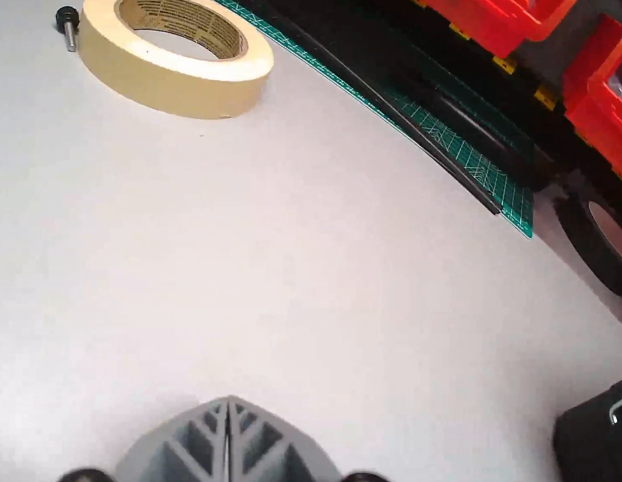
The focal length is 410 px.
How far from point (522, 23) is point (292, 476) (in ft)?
0.942

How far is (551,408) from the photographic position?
0.217 meters

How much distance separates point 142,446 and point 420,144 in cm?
30.5

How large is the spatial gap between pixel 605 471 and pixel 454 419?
0.078m

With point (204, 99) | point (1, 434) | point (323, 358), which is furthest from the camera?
point (204, 99)

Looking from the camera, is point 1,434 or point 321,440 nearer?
point 1,434

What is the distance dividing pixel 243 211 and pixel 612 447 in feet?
0.657

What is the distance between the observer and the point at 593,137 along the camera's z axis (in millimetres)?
281

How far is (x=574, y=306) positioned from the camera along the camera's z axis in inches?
12.01

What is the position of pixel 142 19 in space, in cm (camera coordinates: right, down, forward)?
(-10.4, -14.6, 24.9)

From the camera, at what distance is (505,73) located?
498 millimetres

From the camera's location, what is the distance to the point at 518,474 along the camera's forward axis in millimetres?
175

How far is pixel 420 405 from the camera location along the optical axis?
0.563 feet

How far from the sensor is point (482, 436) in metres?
0.178

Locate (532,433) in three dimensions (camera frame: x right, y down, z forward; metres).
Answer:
(0.114, 0.093, 0.197)

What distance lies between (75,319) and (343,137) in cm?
21.3

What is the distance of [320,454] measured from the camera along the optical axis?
0.283ft

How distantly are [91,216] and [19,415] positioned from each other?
81mm

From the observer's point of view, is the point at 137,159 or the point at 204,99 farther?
the point at 204,99

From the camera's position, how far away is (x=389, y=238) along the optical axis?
0.235 metres

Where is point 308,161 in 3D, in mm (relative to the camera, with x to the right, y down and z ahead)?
(0, -47, 245)

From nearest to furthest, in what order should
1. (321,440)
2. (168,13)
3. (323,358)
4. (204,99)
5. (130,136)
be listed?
(321,440) → (323,358) → (130,136) → (204,99) → (168,13)
